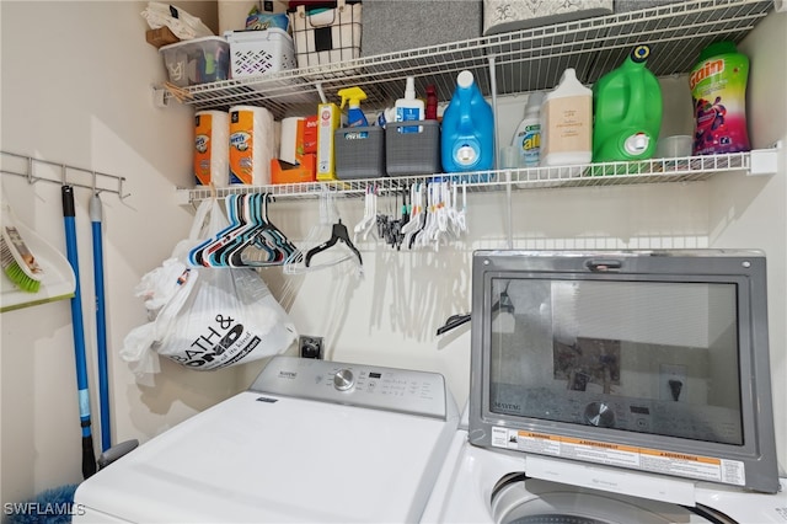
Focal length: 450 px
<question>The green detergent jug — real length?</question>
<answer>0.31 m</answer>
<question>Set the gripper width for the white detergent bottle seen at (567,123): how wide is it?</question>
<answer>0.14 m</answer>
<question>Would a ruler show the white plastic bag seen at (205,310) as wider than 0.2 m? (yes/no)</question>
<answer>yes</answer>
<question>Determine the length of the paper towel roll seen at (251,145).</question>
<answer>0.27 m</answer>
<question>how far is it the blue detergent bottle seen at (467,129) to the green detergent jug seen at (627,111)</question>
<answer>0.42 m</answer>
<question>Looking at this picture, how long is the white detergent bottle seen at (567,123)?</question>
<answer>0.26 m</answer>
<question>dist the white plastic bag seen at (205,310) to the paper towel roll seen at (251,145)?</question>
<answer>0.57 m</answer>
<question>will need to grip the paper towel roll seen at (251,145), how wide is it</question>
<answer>0.15 m</answer>
